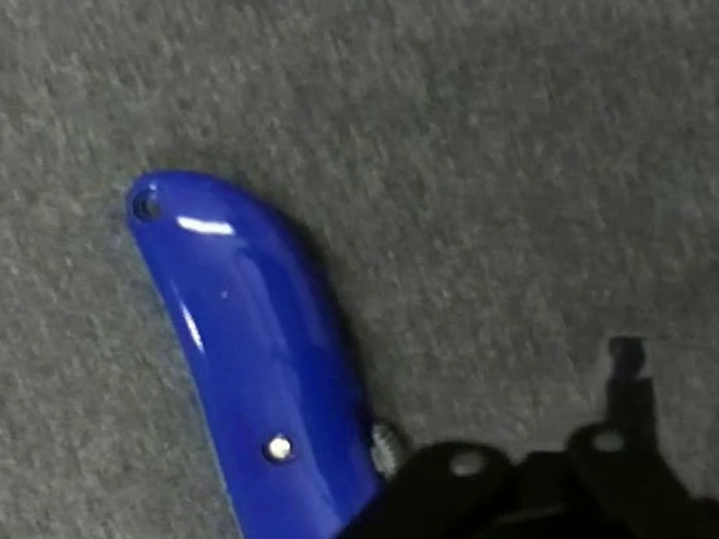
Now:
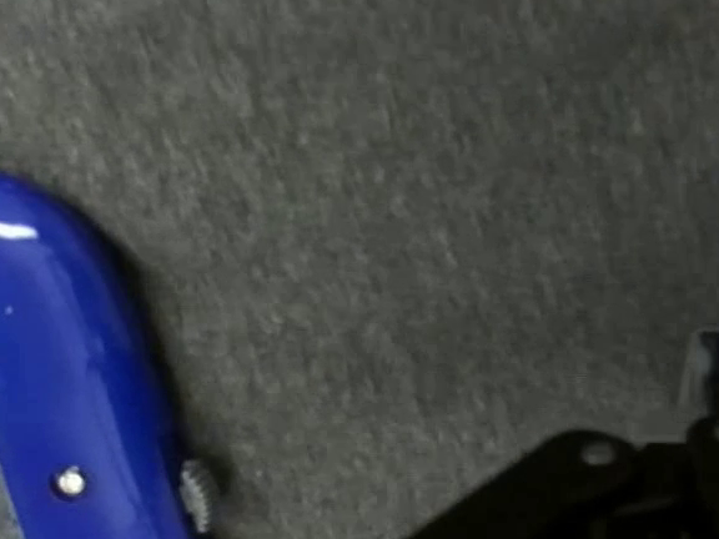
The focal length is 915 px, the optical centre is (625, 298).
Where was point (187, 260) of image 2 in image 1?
[372, 237]
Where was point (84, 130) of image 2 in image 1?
[281, 126]
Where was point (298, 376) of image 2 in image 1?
[469, 343]
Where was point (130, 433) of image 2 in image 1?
[330, 394]
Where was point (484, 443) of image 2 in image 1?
hidden
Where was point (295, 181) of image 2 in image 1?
[466, 160]
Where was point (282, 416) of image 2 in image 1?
[457, 377]
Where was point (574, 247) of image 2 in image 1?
[717, 205]
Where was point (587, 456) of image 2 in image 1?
on the gripper
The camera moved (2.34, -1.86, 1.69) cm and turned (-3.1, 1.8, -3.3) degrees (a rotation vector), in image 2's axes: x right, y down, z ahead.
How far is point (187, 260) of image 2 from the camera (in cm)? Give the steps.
Match in image 1: (372, 237)
Lens distortion: small
With the camera's turn undone = (372, 237) rotated by (3.1, -1.8, 3.3) degrees = (345, 171)
Parallax in x = 345 - 187 = 158 px
Pixels from centre = 345 - 625 = -280 px
Depth = (focal length * move right - pixels from centre * move ahead) / parallax = (915 * 2.34 - (-280) * 1.69) / 158 = (2141.1 - (-473.2)) / 158 = 2614.3 / 158 = 16.5 cm
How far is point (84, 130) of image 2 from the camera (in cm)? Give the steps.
Match in image 1: (281, 126)
Lens distortion: small
With the camera's turn undone = (281, 126) rotated by (3.1, -1.8, 3.3) degrees = (256, 51)
Parallax in x = 256 - 84 = 172 px
Pixels from centre = 256 - 625 = -369 px
Depth = (focal length * move right - pixels from centre * move ahead) / parallax = (915 * 2.34 - (-369) * 1.69) / 172 = (2141.1 - (-623.61)) / 172 = 2764.71 / 172 = 16.1 cm
